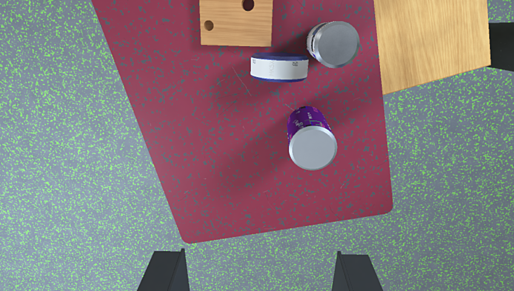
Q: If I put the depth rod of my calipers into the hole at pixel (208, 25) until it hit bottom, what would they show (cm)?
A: 1
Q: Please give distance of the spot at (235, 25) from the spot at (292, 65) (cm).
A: 12
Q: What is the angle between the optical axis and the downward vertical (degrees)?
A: 21
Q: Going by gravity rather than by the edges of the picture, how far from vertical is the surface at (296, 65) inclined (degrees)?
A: 55
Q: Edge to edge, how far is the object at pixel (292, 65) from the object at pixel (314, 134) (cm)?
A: 5
